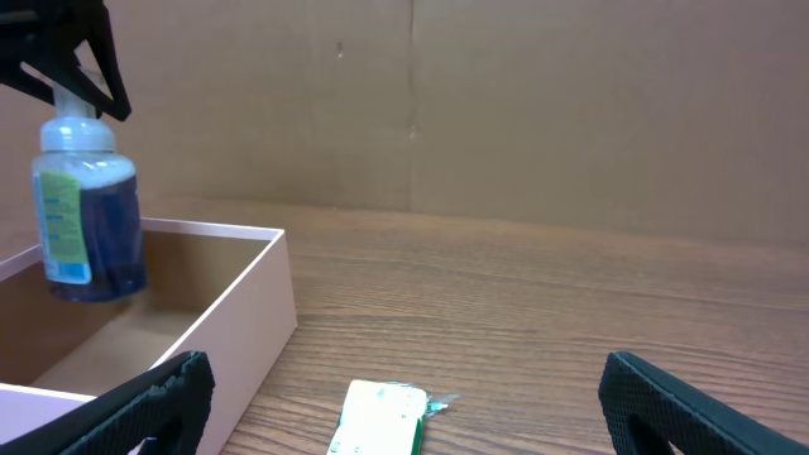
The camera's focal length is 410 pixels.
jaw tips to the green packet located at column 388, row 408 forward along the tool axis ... 13 cm
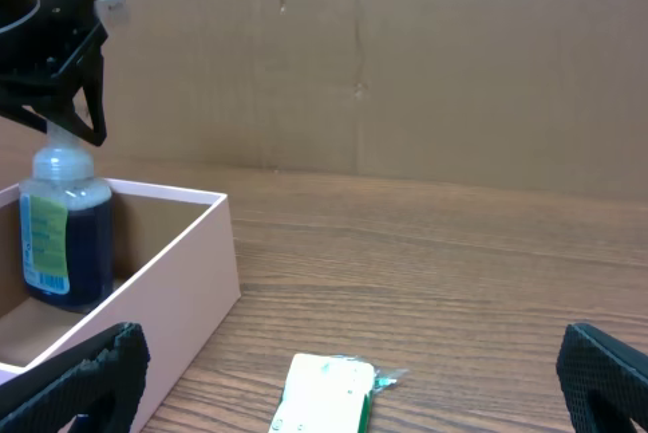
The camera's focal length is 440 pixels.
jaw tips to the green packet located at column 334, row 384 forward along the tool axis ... 13 cm
